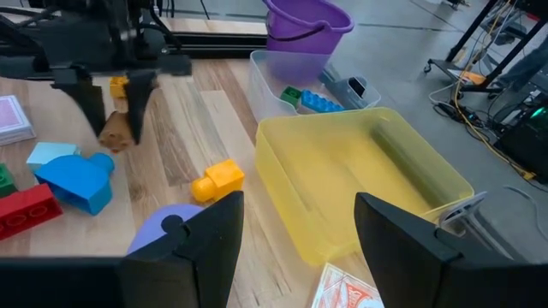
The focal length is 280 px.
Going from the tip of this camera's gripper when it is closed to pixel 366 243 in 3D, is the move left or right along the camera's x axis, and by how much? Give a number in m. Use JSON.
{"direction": "right", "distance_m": 0.021}

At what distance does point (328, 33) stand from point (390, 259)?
455 millimetres

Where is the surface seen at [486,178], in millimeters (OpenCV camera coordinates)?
(1537, 172, 2002)

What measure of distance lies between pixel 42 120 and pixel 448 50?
4.554m

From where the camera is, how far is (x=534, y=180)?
2141 mm

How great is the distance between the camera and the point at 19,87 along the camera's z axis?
1.256ft

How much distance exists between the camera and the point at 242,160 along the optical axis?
39.5cm

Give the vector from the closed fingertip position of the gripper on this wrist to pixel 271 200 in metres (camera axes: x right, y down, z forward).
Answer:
(-0.014, 0.040, 0.250)

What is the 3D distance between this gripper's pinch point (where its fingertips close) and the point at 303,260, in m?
0.228

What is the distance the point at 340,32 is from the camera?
46.8 centimetres

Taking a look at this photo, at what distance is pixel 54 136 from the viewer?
1.126ft

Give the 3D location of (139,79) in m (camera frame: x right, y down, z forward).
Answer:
(-0.142, -0.080, 0.292)

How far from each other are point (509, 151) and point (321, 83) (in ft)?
8.219

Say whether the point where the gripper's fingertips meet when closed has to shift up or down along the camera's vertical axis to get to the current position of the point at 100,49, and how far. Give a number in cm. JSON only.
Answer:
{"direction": "up", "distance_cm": 11.3}

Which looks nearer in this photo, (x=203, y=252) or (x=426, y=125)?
(x=203, y=252)

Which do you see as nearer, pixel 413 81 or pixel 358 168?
pixel 358 168

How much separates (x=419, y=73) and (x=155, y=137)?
3.284m

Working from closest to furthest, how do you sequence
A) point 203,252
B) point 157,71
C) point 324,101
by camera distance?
1. point 203,252
2. point 157,71
3. point 324,101

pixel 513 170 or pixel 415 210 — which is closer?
pixel 415 210

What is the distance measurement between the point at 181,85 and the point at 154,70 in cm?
18.5

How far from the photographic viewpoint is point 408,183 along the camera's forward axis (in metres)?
0.443

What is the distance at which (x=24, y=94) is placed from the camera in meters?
0.377

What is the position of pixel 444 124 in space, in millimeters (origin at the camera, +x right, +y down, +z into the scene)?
(1475, -262, 2402)

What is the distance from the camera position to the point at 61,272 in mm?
35

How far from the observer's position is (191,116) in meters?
0.430

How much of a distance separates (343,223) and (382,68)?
2.874m

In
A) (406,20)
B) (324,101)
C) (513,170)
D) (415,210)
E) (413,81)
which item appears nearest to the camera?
(415,210)
